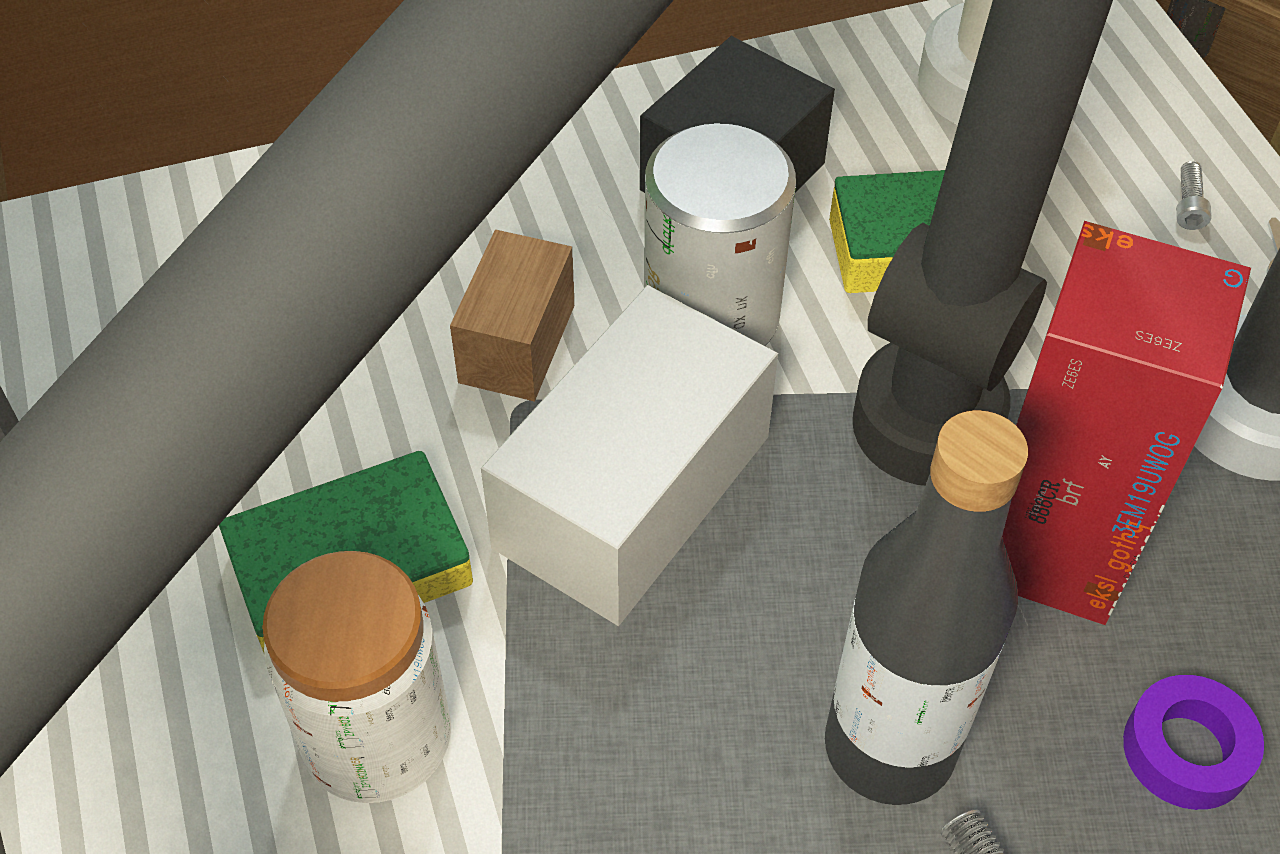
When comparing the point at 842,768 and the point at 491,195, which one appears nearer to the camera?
the point at 491,195

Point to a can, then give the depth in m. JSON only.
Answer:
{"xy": [720, 225], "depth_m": 0.761}

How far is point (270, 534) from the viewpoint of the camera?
0.751m

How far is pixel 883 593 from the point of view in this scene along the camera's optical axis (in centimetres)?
59.5

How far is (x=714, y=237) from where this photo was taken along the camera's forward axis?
76.5 centimetres

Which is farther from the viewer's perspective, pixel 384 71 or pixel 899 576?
pixel 899 576

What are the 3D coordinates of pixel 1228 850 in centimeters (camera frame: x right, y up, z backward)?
(25.5, -18.4, -69.3)

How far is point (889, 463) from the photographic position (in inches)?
31.36

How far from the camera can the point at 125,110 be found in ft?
7.104

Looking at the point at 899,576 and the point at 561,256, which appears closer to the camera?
the point at 899,576

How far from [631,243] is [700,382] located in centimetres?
17.2

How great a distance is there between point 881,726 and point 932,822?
0.254ft

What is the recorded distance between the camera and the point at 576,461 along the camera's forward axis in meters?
0.726

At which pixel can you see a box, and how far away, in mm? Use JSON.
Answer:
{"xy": [1116, 411], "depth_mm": 640}

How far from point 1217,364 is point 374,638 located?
343 mm

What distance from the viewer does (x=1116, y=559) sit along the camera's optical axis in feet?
2.344

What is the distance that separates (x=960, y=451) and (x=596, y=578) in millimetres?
244

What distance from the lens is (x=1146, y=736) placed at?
0.703 metres

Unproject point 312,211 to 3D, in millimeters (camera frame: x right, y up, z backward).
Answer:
(-66, 43, -322)
